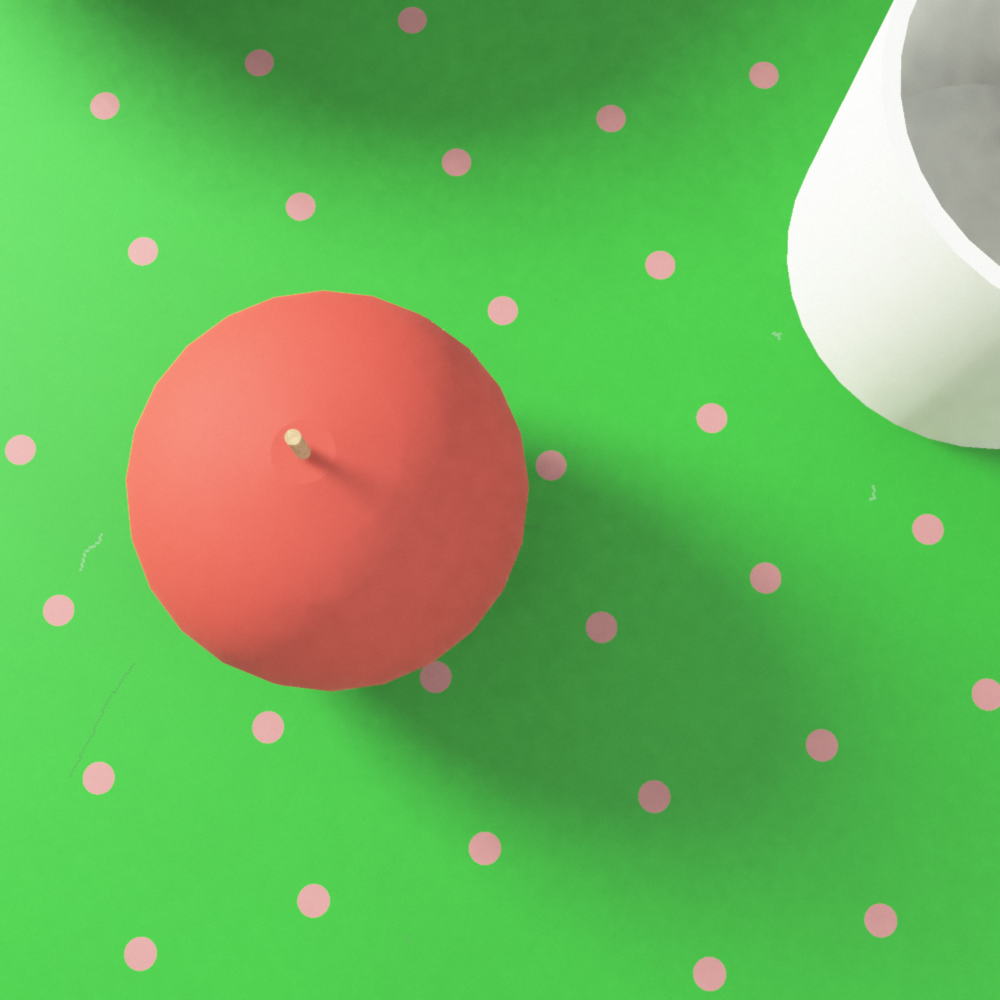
Query: Is the camera closer to the spot at pixel 260,610 than to the spot at pixel 289,201? Reply YES or NO.
Result: YES
Query: Is the spot at pixel 331,679 more remote from the camera than the spot at pixel 726,628? Reply YES or NO.
Result: NO
Query: More than 100 mm between the camera and the spot at pixel 713,960? Reply YES or NO.
Result: YES
Query: Please tell me the depth of the spot at pixel 249,498 as seen from the camera. Use mm. Number only.
Result: 215
Query: Depth to the spot at pixel 869,245, please. Use mm. Number only.
Result: 236
Query: Between the spot at pixel 249,498 and the spot at pixel 260,610, what's the distance? Use mm. Number only.
Result: 18
